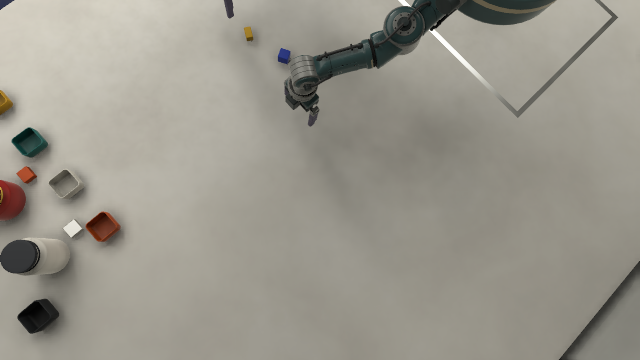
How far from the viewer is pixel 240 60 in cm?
114.0

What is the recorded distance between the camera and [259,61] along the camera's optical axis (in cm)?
114.5

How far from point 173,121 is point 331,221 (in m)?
0.518

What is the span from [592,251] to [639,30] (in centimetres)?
75.4

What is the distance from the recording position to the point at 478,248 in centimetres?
109.7

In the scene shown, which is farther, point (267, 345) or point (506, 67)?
point (506, 67)

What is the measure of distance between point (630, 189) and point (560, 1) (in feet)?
2.074

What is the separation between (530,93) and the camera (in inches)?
47.28

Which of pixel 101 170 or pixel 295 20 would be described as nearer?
pixel 101 170

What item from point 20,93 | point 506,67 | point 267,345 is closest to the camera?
point 267,345

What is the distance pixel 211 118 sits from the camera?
1101 millimetres

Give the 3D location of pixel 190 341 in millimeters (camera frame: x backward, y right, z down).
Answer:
(-989, -326, 407)

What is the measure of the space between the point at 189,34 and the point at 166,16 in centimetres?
8.7

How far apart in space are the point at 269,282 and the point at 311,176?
306 mm

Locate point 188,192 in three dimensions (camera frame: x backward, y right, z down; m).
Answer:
(-1.057, -0.354, 0.034)

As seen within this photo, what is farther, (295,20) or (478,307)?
(295,20)

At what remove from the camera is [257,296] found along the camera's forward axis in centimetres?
102.3

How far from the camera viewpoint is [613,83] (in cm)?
123.2

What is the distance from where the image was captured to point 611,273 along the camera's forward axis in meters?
1.117

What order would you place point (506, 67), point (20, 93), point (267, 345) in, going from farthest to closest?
point (506, 67), point (20, 93), point (267, 345)

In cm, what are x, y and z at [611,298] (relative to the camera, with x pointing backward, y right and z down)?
(-112.5, 83.5, 33.9)

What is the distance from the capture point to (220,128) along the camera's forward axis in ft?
3.601

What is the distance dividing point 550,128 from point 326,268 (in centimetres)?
79.5
